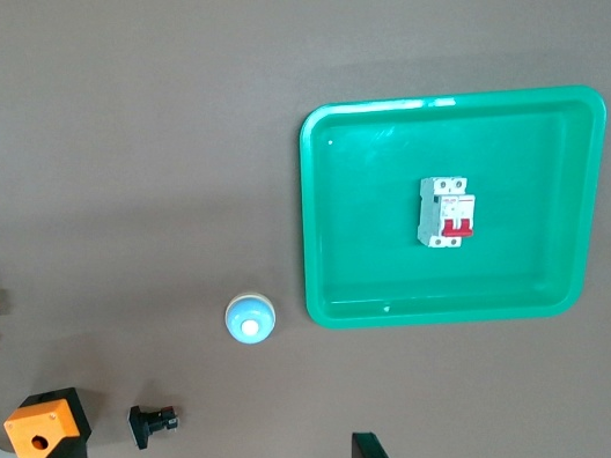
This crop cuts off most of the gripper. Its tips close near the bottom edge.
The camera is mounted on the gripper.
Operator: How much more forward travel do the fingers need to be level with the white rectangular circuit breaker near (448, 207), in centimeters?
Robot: 32.4 centimeters.
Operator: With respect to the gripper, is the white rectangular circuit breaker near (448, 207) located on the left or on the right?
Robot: Right.
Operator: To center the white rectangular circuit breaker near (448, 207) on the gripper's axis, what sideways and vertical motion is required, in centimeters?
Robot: 22.7 centimeters to the right, then 9.9 centimeters up.
